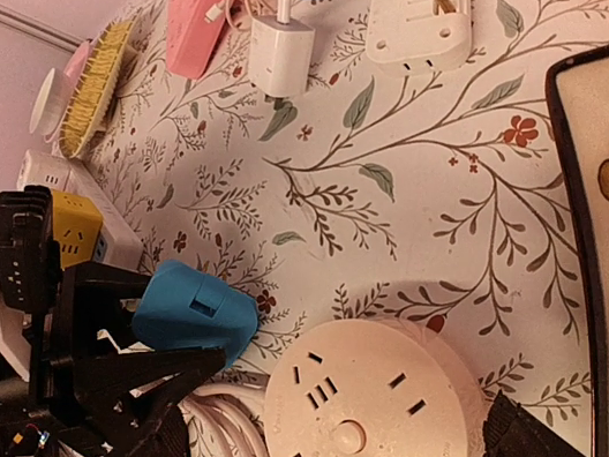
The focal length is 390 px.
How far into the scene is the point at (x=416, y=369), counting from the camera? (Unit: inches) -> about 5 inches
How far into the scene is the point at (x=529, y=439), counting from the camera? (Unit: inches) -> about 3 inches
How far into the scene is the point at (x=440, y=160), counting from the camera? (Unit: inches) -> about 7 inches
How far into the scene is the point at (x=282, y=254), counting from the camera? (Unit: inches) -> about 9 inches
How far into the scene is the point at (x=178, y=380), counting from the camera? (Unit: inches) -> about 8 inches
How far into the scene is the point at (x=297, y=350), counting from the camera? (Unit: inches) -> about 7 inches
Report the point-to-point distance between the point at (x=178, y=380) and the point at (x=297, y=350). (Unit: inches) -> about 3 inches
